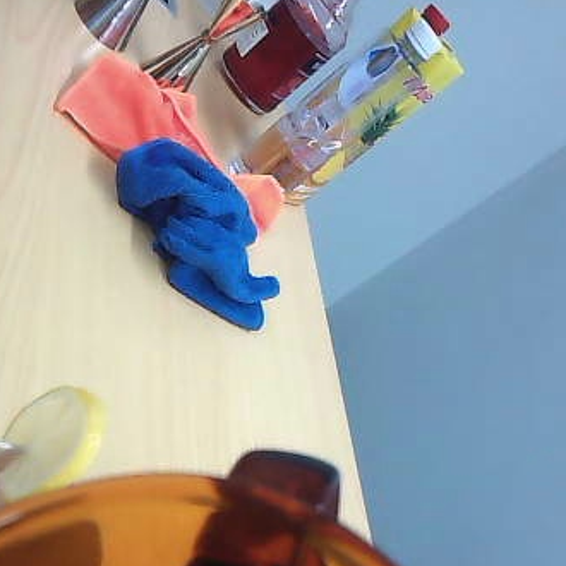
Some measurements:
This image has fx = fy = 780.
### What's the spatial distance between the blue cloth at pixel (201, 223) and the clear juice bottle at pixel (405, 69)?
The blue cloth at pixel (201, 223) and the clear juice bottle at pixel (405, 69) are 30.8 cm apart.

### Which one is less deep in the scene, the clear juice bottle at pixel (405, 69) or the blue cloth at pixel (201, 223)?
Looking at the clear juice bottle at pixel (405, 69) and the blue cloth at pixel (201, 223), the camera sits closer to the blue cloth.

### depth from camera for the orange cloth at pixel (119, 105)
Relative to the camera, the orange cloth at pixel (119, 105) sits at a depth of 66.9 cm.

